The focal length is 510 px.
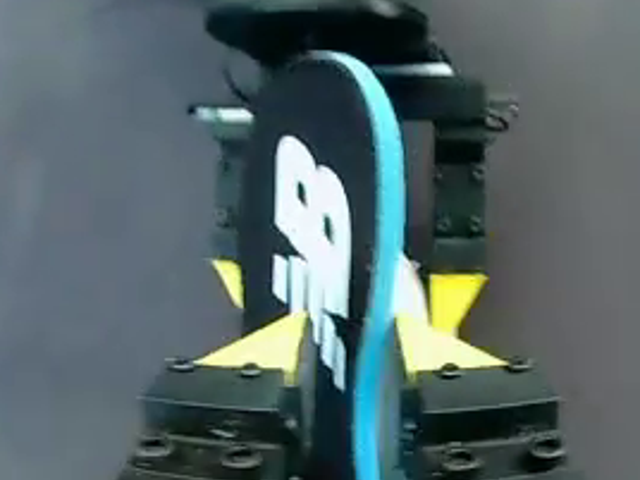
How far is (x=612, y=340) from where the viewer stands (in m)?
0.229

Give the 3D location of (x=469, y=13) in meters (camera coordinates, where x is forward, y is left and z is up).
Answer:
(0.285, -0.095, 0.142)

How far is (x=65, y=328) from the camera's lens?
0.281m

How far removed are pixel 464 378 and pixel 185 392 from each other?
0.159 ft

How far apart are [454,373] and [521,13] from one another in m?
0.276

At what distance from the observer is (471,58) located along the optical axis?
277 millimetres

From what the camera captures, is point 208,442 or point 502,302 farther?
point 502,302

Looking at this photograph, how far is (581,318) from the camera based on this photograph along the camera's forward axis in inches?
9.25

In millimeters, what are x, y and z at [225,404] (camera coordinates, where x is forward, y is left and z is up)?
(81, 16, -28)

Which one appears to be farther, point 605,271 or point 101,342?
point 101,342

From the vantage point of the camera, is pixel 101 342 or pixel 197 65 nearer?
pixel 101 342

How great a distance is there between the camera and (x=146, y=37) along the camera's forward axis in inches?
12.67

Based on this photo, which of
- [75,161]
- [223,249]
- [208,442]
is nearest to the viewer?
[208,442]

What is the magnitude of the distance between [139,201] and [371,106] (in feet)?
0.732

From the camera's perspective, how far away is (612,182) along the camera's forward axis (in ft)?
0.809

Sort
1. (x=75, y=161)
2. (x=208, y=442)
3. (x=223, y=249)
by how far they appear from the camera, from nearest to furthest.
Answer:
(x=208, y=442)
(x=223, y=249)
(x=75, y=161)

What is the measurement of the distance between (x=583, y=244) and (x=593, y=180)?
0.125 ft

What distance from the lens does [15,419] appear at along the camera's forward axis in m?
0.273

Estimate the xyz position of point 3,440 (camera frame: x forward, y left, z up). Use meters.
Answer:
(0.272, 0.210, -0.147)

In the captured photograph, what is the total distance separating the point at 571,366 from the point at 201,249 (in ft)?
0.681

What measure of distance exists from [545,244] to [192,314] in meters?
0.193

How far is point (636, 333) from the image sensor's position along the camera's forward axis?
0.227 meters

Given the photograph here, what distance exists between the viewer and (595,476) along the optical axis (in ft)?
0.701
